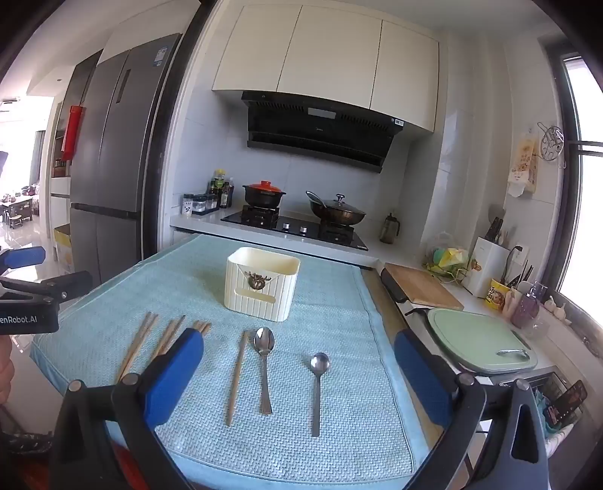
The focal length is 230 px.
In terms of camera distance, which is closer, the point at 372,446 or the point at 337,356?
the point at 372,446

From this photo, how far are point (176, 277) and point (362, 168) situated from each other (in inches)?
49.08

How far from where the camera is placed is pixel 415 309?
1.849 ft

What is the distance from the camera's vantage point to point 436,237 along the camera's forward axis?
1.004m

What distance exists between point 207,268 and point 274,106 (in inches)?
39.10

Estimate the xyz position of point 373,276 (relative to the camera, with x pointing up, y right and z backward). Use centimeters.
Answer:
(-6.8, 32.0, -94.4)

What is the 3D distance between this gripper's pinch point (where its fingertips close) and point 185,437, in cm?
26.4

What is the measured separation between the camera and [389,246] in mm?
1321

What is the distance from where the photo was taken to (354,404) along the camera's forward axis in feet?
1.102

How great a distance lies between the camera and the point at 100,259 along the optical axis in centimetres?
108.2

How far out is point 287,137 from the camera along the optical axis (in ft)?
4.211

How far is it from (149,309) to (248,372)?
0.920 feet

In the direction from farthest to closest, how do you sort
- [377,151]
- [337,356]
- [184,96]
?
[377,151]
[184,96]
[337,356]

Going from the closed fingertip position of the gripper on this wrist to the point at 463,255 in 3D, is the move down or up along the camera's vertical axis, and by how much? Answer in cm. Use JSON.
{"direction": "up", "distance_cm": 5.8}

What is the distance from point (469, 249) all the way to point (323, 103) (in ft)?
3.336

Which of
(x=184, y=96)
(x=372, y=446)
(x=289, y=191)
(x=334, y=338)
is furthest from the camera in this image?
(x=289, y=191)

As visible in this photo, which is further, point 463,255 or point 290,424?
point 463,255

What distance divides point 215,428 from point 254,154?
1.542 m

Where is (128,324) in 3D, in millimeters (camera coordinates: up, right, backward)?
(-136, -358, -381)

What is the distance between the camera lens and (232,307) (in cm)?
53.2

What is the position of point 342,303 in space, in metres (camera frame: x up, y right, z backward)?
(-0.128, 0.135, -0.682)

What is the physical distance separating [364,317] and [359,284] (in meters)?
0.232

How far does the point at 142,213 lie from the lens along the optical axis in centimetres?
95.5

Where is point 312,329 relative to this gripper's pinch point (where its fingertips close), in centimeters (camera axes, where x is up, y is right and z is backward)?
(-12.7, 3.3, -40.2)

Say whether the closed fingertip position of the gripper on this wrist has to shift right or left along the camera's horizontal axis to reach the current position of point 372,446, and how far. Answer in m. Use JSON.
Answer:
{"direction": "right", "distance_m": 0.112}

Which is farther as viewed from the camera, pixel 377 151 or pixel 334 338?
pixel 377 151

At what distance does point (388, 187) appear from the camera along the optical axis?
1436 mm
